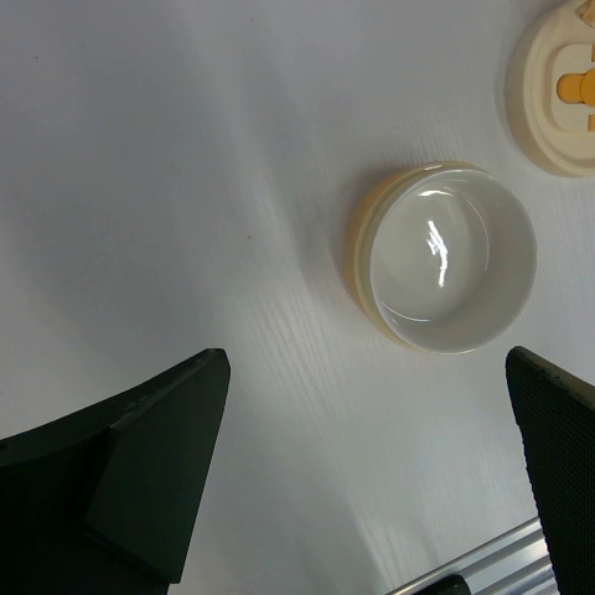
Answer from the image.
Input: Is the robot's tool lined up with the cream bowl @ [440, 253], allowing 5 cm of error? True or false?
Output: false
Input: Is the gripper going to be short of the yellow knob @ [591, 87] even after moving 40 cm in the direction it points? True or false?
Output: false
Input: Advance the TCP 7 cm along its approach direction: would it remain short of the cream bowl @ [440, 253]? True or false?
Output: true
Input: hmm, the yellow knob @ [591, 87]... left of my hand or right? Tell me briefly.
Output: Right, I think.
